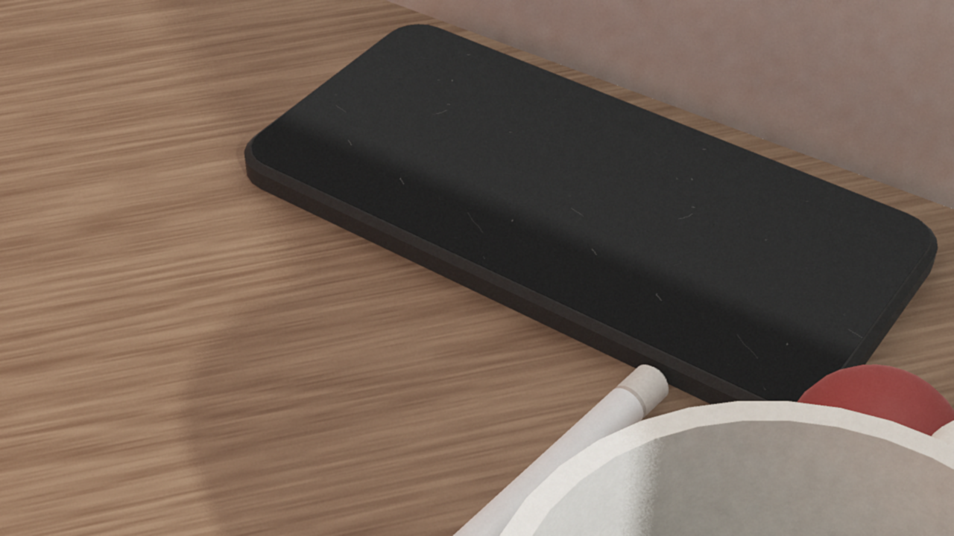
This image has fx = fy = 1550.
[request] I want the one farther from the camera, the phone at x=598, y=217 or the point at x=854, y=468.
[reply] the phone at x=598, y=217
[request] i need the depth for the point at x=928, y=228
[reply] 35.7 cm
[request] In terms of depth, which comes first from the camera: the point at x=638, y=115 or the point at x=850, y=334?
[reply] the point at x=850, y=334
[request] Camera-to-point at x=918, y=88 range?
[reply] 36.0 cm
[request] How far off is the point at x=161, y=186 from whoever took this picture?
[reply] 38.0 cm
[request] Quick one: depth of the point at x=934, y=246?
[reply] 35.3 cm
